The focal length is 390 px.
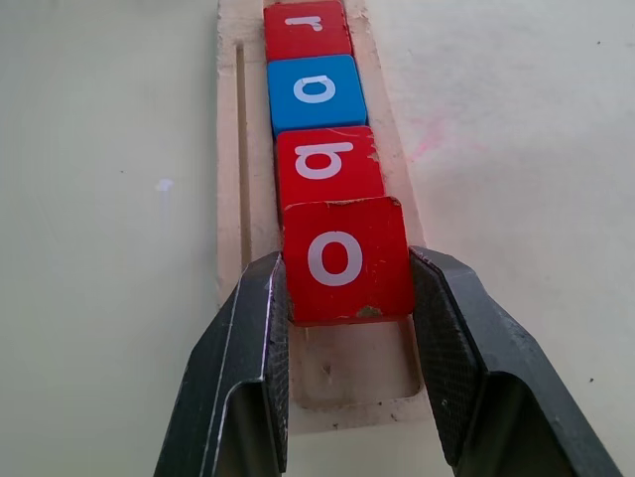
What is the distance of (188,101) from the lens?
0.490 feet

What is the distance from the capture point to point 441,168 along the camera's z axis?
0.134 metres

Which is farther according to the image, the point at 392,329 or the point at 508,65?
the point at 508,65

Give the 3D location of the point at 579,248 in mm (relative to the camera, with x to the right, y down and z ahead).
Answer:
(83, 3, 120)

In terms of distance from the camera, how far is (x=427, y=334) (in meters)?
0.083

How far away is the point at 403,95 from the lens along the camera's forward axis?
5.83 inches

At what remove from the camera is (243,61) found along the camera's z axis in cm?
15.0

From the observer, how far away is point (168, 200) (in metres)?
0.131

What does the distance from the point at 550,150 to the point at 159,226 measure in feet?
0.447

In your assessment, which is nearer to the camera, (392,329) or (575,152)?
(392,329)

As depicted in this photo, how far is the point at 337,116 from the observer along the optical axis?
13.0 cm

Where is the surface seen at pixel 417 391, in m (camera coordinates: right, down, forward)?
(0.027, 0.039, 0.100)

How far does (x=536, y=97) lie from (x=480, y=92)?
0.021 m

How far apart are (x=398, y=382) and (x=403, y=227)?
0.040m

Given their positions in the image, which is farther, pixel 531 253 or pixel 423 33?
pixel 423 33

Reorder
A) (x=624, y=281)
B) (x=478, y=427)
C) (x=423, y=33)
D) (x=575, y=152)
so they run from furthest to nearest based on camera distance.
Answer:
(x=423, y=33) → (x=575, y=152) → (x=624, y=281) → (x=478, y=427)

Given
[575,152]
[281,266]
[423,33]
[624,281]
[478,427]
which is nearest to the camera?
[478,427]

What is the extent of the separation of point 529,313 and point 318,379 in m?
0.064

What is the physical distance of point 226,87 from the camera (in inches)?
5.70

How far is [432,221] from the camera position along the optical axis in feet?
0.412

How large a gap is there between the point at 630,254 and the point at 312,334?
101mm

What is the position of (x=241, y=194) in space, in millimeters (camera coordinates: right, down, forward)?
(-23, -14, 126)

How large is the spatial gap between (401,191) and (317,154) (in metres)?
0.029
